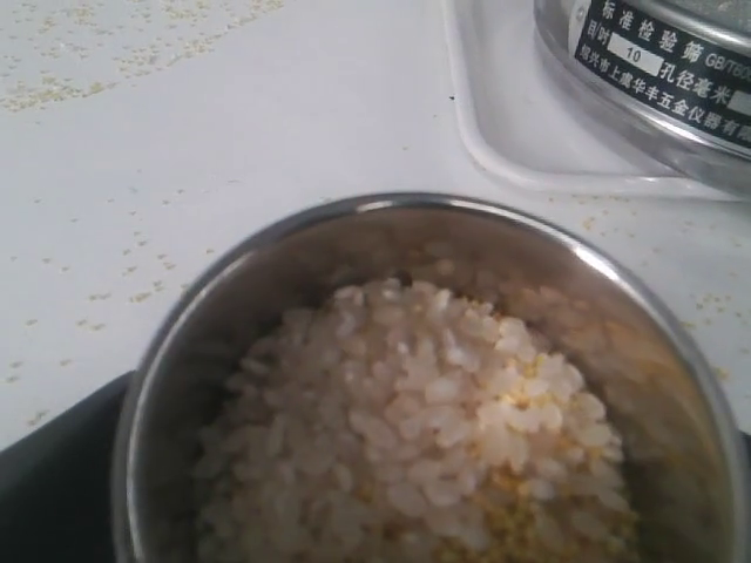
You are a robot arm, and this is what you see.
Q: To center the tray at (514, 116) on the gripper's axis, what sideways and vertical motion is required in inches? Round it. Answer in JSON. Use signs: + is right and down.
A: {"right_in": 2, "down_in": -2}
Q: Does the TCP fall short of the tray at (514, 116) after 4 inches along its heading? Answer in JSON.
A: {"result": true}
